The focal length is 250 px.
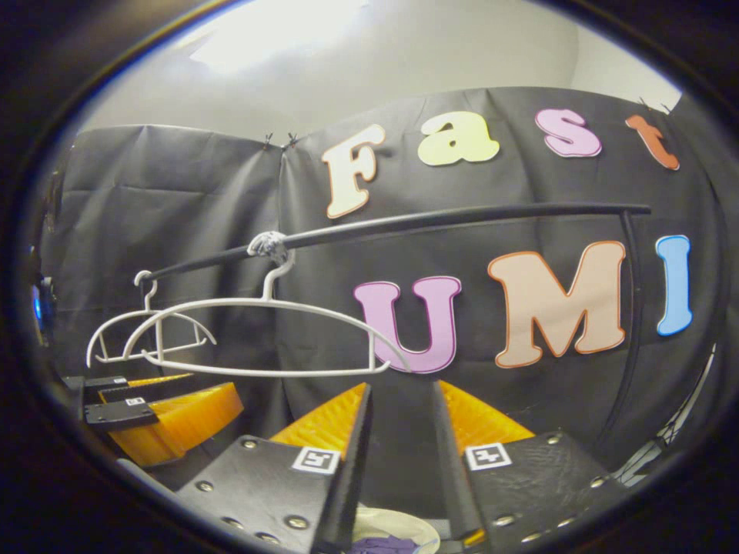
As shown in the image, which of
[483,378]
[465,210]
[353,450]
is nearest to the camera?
[353,450]

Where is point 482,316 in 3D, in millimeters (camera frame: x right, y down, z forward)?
(258, 104, 516)

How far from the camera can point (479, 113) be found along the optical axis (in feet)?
1.850

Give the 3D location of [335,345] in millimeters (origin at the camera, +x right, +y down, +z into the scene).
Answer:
(-104, 227, 691)

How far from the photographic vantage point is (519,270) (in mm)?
452

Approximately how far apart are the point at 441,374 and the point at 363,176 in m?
0.696

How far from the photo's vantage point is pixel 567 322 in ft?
1.324

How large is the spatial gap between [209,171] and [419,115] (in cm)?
76.8

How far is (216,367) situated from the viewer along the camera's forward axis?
0.566 meters

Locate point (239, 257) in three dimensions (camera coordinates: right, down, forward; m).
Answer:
(-0.175, -0.030, 0.294)

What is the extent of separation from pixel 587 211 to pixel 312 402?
2.889ft

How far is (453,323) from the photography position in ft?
1.800

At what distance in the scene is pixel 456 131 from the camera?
596 mm

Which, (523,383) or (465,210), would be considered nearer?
(465,210)

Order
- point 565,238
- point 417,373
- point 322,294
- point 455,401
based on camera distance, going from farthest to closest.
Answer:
1. point 322,294
2. point 417,373
3. point 565,238
4. point 455,401

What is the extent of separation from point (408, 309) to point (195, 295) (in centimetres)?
59.2

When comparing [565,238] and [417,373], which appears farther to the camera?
[417,373]

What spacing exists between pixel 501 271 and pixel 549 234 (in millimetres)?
162

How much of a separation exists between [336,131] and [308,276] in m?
0.690

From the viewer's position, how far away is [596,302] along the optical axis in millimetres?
368

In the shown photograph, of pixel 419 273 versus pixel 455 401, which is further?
pixel 419 273

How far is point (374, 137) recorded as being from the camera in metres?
0.730

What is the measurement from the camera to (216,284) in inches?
24.28
